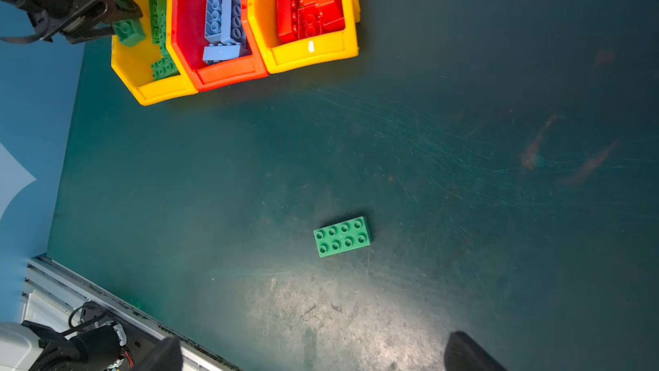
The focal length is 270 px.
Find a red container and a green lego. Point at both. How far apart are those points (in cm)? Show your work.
Red container: pixel (190, 30), depth: about 38.2 cm
Green lego: pixel (346, 236), depth: about 32.1 cm
Offset across the image: about 33.5 cm
Depth offset = 38.2 - 32.1 = 6.1 cm
Total distance = sqrt(offset across the image^2 + depth offset^2) = sqrt(33.5^2 + 6.1^2) = 34.1 cm
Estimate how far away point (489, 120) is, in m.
0.290
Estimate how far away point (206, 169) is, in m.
0.427
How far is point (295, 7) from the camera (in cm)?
35.9
